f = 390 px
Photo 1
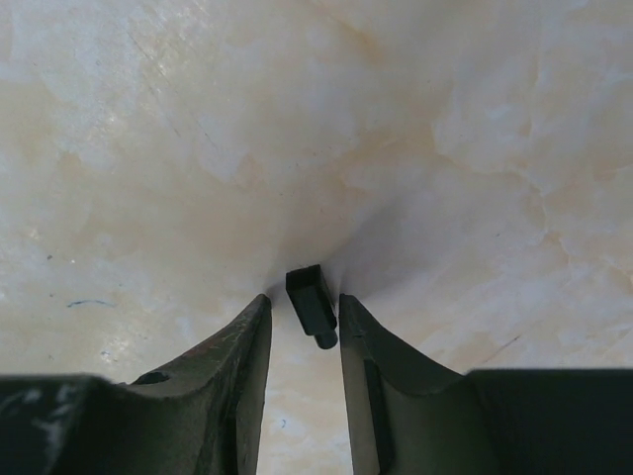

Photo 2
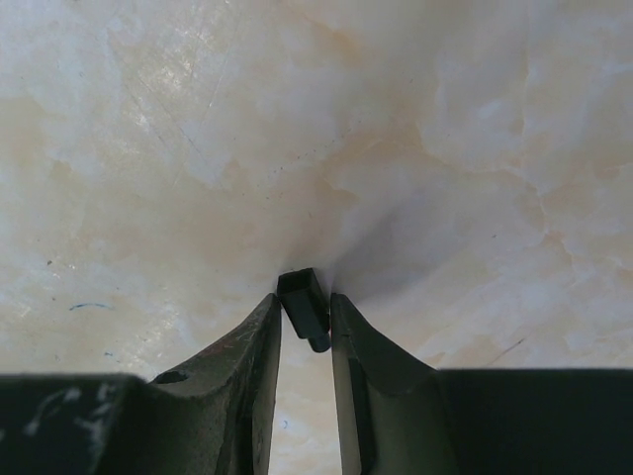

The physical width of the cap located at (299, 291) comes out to 15 millimeters.
